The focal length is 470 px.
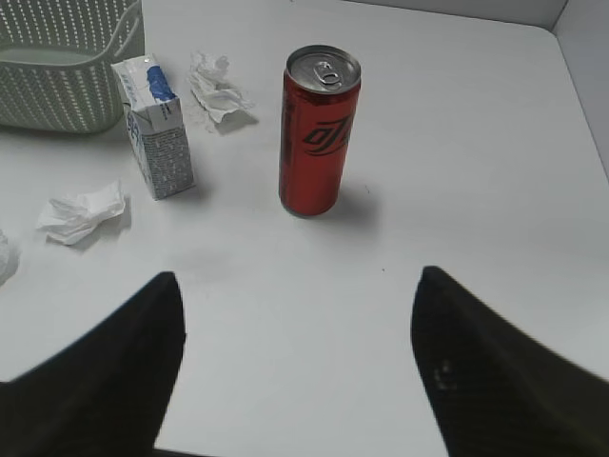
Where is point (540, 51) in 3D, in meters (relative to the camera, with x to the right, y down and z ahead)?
(0.299, -0.203, 0.601)

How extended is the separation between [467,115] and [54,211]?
427mm

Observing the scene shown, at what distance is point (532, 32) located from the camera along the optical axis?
0.628m

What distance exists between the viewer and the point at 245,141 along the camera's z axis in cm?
49.6

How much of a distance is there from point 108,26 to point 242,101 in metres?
0.174

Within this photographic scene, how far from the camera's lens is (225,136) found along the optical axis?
0.500 m

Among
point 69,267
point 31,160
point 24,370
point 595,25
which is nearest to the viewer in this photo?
point 24,370

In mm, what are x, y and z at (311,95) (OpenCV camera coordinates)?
(3, -77, 311)

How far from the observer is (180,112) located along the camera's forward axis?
358mm

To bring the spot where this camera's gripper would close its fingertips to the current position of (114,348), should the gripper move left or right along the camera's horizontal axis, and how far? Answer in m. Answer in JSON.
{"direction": "left", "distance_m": 0.033}

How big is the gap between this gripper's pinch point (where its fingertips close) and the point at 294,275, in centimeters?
27.7

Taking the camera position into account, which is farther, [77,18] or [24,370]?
[77,18]

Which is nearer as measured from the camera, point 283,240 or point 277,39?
point 283,240

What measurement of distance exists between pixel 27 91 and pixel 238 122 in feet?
0.648

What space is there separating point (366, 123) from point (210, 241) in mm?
219

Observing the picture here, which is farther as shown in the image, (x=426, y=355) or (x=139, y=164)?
(x=139, y=164)

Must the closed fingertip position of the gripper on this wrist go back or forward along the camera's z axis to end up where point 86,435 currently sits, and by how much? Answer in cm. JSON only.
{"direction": "back", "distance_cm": 5.2}

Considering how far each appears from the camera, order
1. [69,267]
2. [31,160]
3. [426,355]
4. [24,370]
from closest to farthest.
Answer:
[426,355], [24,370], [69,267], [31,160]

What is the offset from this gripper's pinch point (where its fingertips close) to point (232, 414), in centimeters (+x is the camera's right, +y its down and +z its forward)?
(-5.1, 11.7, 20.8)

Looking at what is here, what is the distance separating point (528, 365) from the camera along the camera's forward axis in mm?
75

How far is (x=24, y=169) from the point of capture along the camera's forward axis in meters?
0.467

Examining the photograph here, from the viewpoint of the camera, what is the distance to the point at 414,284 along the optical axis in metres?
0.391

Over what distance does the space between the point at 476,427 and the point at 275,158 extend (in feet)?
1.353

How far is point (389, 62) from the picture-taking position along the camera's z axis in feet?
1.915

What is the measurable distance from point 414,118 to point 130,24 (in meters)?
0.305

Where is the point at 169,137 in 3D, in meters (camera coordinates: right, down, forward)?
(-0.109, -0.059, 0.373)

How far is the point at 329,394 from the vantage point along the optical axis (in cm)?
33.7
